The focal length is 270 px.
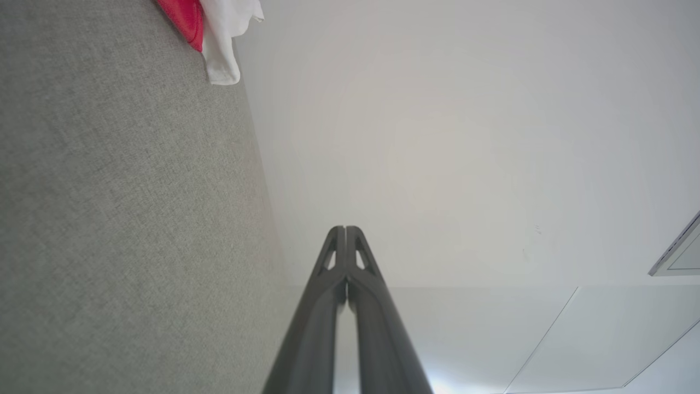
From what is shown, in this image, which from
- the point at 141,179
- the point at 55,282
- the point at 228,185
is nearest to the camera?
the point at 55,282

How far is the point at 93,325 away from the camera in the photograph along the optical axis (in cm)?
12.8

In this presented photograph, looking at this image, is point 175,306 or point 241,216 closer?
point 175,306

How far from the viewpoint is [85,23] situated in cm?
12.3

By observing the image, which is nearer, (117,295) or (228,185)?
(117,295)

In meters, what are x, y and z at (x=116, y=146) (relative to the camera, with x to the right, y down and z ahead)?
(-0.123, -0.023, 0.140)

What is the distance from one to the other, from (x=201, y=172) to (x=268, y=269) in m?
0.207

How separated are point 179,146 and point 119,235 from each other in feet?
0.245

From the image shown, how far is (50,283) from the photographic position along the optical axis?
10.8 cm

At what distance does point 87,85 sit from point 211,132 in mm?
109

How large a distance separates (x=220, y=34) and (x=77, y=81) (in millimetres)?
105

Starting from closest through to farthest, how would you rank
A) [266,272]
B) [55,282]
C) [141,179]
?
[55,282] < [141,179] < [266,272]

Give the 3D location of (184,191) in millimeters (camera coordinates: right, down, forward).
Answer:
(-118, 2, 195)

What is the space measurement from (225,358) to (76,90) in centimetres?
24.6

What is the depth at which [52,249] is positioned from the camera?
0.110 meters

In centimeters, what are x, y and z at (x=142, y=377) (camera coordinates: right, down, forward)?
(-12.4, 11.4, 15.6)

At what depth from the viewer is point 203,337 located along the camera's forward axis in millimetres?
218

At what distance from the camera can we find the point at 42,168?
106 millimetres

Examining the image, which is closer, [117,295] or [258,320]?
[117,295]

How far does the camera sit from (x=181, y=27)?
17.9cm

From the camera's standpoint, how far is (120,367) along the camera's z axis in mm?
142

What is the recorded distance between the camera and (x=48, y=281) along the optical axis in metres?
0.108
